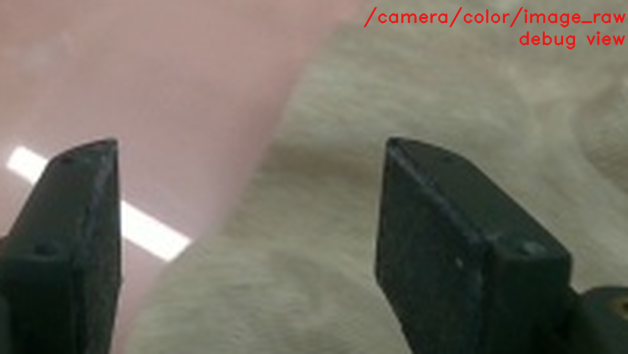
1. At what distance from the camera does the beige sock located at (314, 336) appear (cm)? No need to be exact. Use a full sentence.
In this image, the depth of the beige sock located at (314, 336) is roughly 12 centimetres.
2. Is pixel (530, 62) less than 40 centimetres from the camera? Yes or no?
yes
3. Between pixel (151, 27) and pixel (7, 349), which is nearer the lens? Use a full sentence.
Checking pixel (7, 349) against pixel (151, 27), the one with less depth is pixel (7, 349).
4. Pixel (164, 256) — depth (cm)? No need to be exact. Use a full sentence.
The camera is separated from pixel (164, 256) by 16 centimetres.
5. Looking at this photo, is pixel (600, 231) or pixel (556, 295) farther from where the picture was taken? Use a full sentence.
For pixel (600, 231) versus pixel (556, 295), the deeper object is pixel (600, 231).
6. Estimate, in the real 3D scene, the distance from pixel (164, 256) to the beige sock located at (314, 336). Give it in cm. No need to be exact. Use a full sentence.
A string stretched from pixel (164, 256) to the beige sock located at (314, 336) would measure 5 centimetres.
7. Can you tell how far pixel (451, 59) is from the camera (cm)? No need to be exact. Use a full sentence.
The z-distance from the camera to pixel (451, 59) is 16 centimetres.
